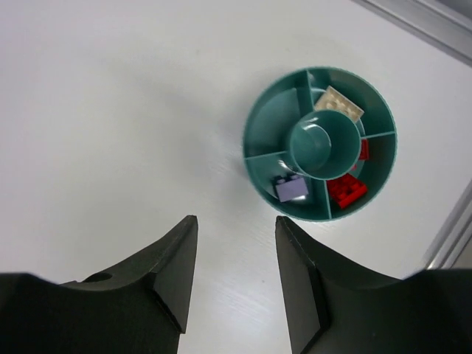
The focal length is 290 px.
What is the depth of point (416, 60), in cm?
35.5
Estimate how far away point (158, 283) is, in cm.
7.6
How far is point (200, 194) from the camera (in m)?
0.380
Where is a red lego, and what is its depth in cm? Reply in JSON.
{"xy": [346, 188], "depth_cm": 29.6}
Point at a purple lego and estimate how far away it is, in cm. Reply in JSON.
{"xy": [292, 187], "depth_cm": 31.6}
